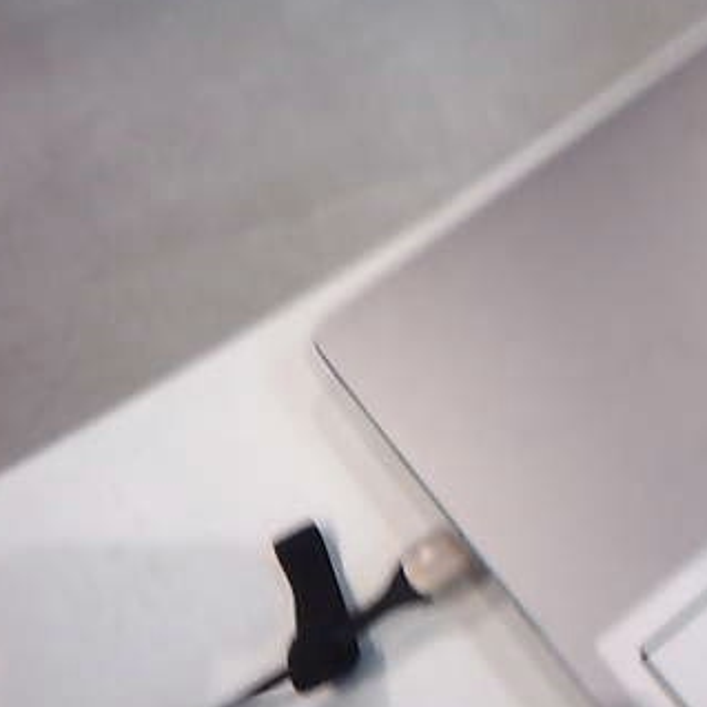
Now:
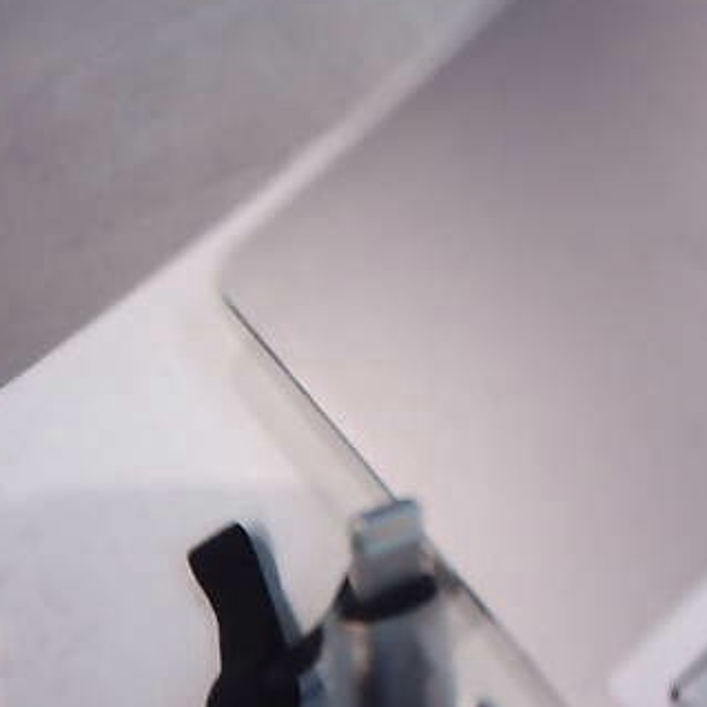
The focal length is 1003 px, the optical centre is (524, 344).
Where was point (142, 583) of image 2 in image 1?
[237, 556]
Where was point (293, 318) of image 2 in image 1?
[376, 362]
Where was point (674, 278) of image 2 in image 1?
[667, 359]
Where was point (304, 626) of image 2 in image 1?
[361, 600]
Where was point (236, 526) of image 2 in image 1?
[311, 523]
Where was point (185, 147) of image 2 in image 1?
[214, 196]
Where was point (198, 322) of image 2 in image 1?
[291, 359]
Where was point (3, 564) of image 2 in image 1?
[123, 533]
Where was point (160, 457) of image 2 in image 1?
[255, 461]
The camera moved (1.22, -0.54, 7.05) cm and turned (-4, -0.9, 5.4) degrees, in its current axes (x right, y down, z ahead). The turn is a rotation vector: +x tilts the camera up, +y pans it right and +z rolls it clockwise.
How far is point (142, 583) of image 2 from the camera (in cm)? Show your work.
In image 1: (237, 556)
Lens distortion: small
Corrected for the turn = (237, 556) rotated by (4, 0.9, -5.4) degrees = (275, 508)
Parallax in x = 275 - 142 = 133 px
Pixels from centre = 275 - 524 = -249 px
Depth = (focal length * move right - pixels from centre * move ahead) / parallax = (1003 * 1.22 - (-249) * 7.05) / 133 = (1223.66 - (-1755.45)) / 133 = 2979.11 / 133 = 22.4 cm
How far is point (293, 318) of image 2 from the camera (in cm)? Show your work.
In image 1: (376, 362)
Lens distortion: small
Corrected for the turn = (376, 362) rotated by (4, 0.9, -5.4) degrees = (391, 305)
Parallax in x = 391 - 293 = 98 px
Pixels from centre = 391 - 524 = -133 px
Depth = (focal length * move right - pixels from centre * move ahead) / parallax = (1003 * 1.22 - (-133) * 7.05) / 98 = (1223.66 - (-937.65)) / 98 = 2161.31 / 98 = 22.1 cm
